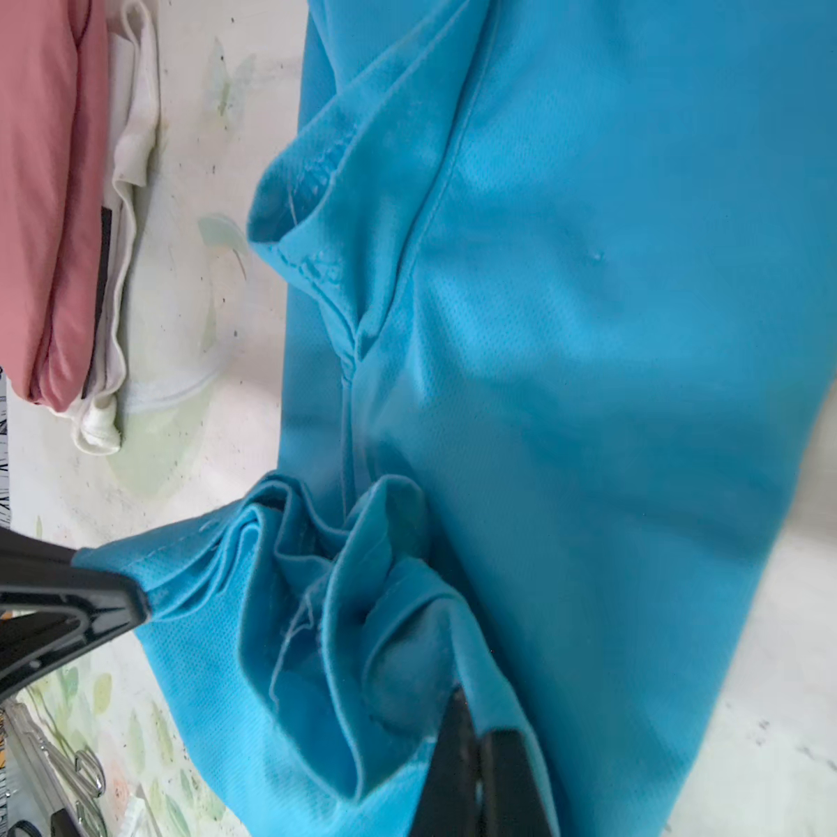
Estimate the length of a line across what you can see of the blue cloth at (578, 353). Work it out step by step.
Physical size ~ 14.9 cm
Edges: (251, 242), (808, 432)
Apparent size = sqrt((808 - 251)**2 + (432 - 242)**2) = 589 px
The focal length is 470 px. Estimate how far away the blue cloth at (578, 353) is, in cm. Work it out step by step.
Depth = focal length * physical size / apparent size = 470 * 14.9 / 589 = 11.9 cm
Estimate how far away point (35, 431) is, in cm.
43.8
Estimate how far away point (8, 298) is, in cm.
29.0
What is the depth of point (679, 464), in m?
0.118
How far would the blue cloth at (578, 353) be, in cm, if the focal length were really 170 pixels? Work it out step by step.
Depth = focal length * physical size / apparent size = 170 * 14.9 / 589 = 4.3 cm
